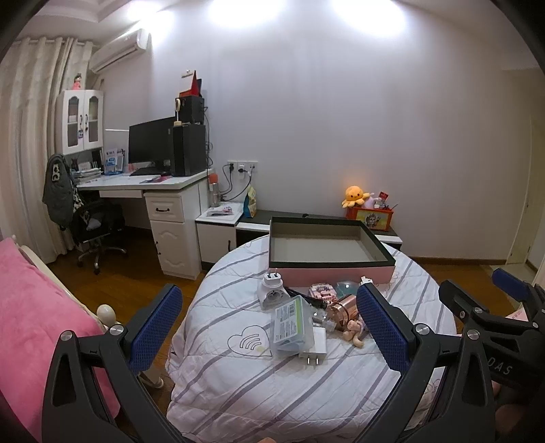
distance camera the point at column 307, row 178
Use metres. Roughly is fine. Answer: ~1.6 m.
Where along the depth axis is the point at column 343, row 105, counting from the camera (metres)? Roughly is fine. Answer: ~1.3 m.
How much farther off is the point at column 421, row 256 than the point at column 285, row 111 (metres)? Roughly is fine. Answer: ~0.2 m.
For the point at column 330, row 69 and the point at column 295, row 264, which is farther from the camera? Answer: The point at column 330, row 69.
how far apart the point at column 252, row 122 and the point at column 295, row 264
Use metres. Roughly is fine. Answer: ~1.4 m.
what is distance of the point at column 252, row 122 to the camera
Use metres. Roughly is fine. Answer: ~1.5 m.
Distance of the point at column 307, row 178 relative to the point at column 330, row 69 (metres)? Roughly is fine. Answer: ~0.9 m.
